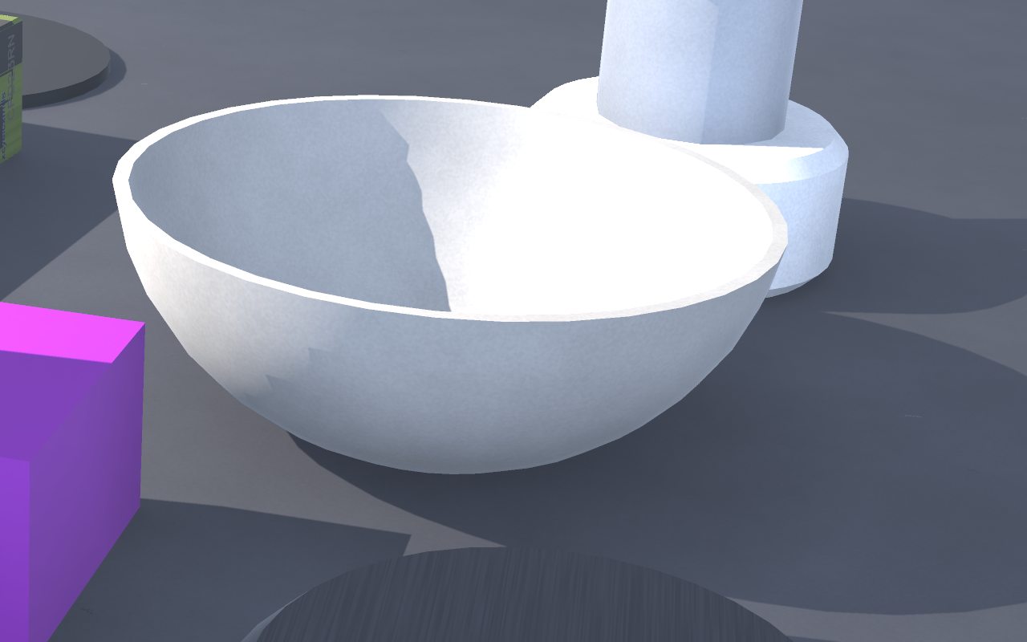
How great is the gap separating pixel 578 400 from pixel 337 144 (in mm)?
120

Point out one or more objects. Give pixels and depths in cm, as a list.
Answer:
- bowl (450, 247): 47.1 cm

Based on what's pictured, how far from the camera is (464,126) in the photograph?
47.3 centimetres

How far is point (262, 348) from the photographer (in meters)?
0.369

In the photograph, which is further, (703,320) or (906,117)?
(906,117)

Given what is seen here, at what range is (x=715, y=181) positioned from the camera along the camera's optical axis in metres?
0.444

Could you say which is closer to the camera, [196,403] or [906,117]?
[196,403]

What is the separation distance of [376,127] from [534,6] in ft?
0.990

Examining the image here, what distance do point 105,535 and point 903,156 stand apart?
1.106 feet

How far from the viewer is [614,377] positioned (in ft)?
1.215

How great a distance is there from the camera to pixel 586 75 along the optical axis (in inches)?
26.84

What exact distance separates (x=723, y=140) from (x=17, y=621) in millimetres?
234

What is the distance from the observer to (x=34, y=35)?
2.131 ft

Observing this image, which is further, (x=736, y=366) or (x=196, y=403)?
(x=736, y=366)

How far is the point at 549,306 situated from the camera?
1.514ft

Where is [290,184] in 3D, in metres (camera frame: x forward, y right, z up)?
(0.461, -0.048, 0.030)

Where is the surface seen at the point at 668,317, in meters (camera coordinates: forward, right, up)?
(0.368, 0.027, 0.001)

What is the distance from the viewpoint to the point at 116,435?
0.360 metres
